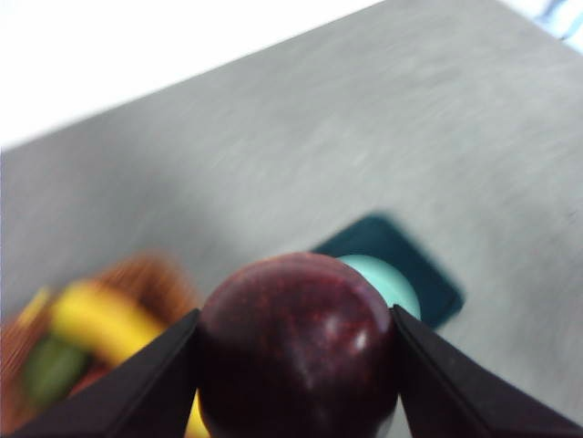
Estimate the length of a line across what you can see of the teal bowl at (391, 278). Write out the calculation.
True span ≈ 10.3 cm
Edge pixels: (358, 254), (421, 315)
Span in pixels = sqrt((421 - 358)^2 + (315 - 254)^2) = 88 px
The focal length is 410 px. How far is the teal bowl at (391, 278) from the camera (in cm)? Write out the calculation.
Depth = focal length * true span / span in pixels = 410 * 10.3 / 88 = 48.0 cm
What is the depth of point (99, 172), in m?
0.553
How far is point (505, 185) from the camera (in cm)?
61.0
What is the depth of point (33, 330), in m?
0.386
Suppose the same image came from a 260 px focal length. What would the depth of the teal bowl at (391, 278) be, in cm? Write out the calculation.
Depth = focal length * true span / span in pixels = 260 * 10.3 / 88 = 30.4 cm
